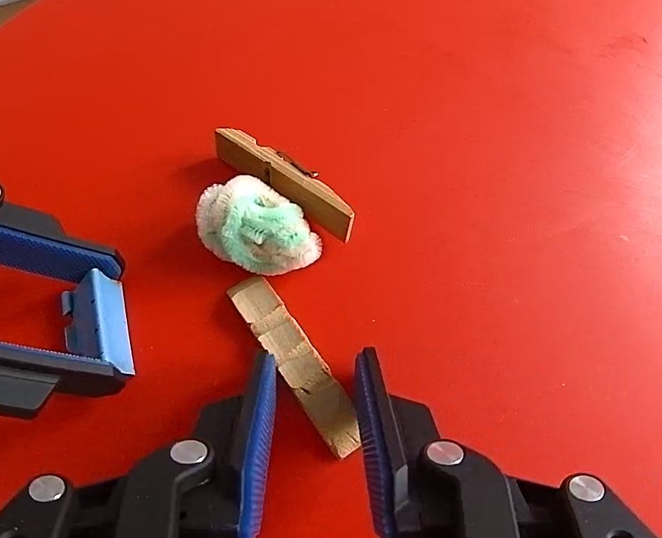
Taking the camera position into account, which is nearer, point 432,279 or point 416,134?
point 432,279

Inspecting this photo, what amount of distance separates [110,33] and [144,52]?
3.3 cm

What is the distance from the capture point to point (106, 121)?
17.2 cm

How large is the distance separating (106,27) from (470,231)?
20.6cm

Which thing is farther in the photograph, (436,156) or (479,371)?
(436,156)

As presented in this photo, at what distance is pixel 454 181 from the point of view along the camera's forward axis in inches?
6.26

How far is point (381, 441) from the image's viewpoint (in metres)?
0.087

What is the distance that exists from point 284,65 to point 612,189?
0.144 m

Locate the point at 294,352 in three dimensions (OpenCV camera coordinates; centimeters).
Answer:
(-1.0, 2.4, 13.1)

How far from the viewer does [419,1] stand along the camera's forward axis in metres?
0.207

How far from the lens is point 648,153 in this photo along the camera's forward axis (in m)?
0.168

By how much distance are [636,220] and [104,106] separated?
0.734 feet

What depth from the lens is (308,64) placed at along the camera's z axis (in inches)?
7.27

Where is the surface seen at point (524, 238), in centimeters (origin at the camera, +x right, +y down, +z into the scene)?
(6.6, -1.0, 15.0)

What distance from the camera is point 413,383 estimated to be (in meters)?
0.130

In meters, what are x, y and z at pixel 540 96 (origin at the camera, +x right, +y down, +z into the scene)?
(0.091, -0.073, 0.179)

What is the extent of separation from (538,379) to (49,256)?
15.1 centimetres

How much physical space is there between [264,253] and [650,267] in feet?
0.455

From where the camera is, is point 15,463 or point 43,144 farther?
point 43,144

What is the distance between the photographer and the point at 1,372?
0.301 feet

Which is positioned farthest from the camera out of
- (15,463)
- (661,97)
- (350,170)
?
(661,97)

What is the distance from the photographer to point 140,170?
161 millimetres

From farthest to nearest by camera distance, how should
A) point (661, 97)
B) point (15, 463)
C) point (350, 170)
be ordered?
point (661, 97) → point (350, 170) → point (15, 463)
